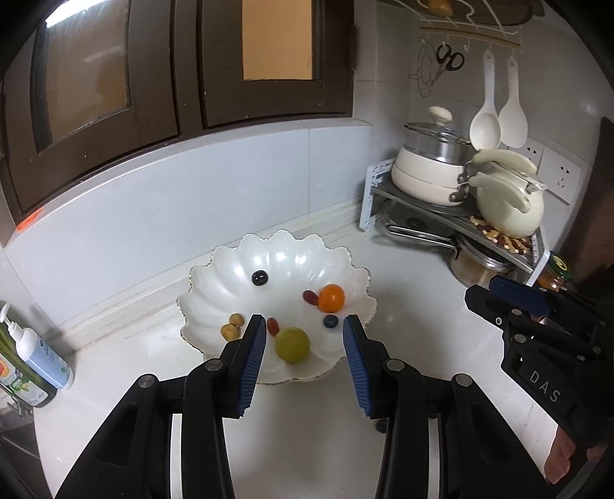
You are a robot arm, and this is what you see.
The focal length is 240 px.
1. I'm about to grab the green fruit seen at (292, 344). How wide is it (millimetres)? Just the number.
46
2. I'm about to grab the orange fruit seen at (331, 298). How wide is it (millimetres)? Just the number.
40
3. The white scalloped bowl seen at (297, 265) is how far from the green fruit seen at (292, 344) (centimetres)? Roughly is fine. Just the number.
17
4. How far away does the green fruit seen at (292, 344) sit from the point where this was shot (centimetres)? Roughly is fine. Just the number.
29
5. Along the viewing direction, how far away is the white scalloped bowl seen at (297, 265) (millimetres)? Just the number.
433
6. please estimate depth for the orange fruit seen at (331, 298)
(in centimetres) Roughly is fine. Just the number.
35
